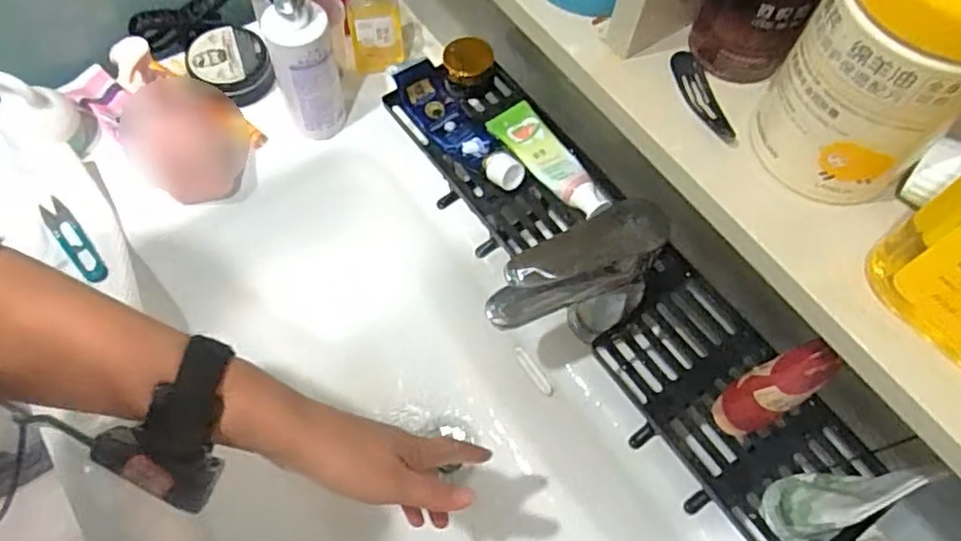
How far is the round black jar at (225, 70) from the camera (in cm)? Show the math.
Opposite edges: (194, 38), (271, 87)
True size ≈ 9.7 cm
Size in the image = √((271 − 194)² + (87 − 38)²) = 91 px
Focal length ≈ 670 px
Distance from the camera = focal length × true size ÷ size in the image = 670 × 9.7 ÷ 91 = 71.4 cm
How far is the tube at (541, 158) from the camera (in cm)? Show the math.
Opposite edges: (503, 111), (602, 210)
True size ≈ 12.0 cm
Size in the image = √((602 − 503)² + (210 − 111)²) = 140 px
Distance from the camera = focal length × true size ÷ size in the image = 670 × 12.0 ÷ 140 = 57.4 cm
